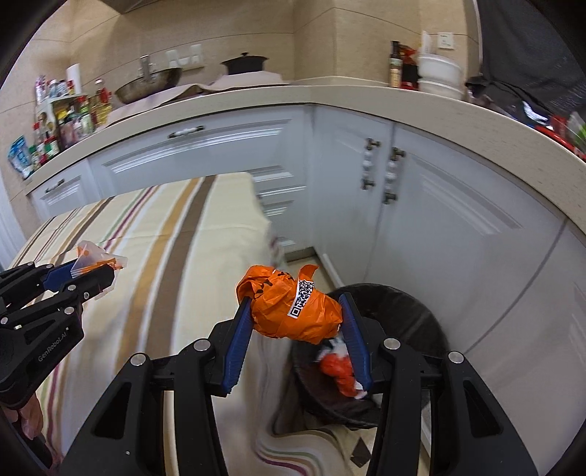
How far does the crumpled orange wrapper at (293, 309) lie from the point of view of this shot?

10.1cm.

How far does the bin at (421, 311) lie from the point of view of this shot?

36.5cm.

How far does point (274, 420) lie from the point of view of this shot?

26.7cm.

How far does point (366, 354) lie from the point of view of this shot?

7.3cm.

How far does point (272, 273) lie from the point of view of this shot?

10.9cm.

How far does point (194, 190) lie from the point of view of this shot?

37.9cm.

